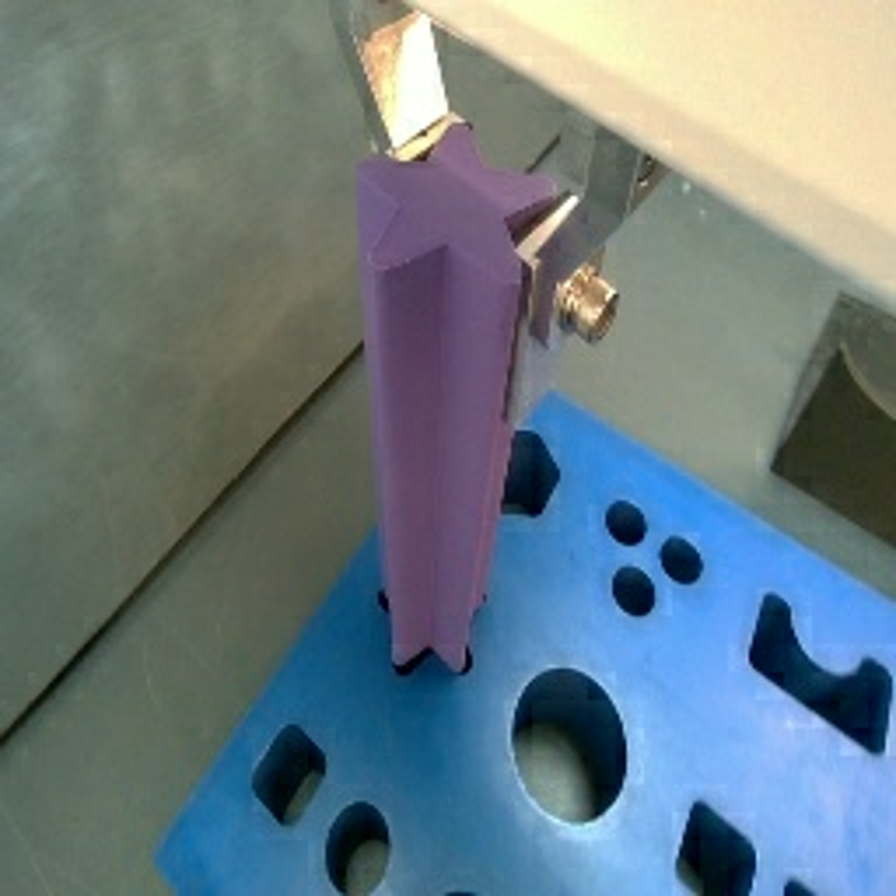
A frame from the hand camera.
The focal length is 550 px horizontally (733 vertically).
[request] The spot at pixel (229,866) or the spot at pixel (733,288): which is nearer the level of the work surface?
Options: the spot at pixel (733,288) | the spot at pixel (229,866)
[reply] the spot at pixel (733,288)
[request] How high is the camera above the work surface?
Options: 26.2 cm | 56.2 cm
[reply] 26.2 cm
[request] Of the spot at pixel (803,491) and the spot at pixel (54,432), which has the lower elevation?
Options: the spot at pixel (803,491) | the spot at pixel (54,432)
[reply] the spot at pixel (803,491)
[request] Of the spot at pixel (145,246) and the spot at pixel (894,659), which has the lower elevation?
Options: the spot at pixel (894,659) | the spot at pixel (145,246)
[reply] the spot at pixel (894,659)
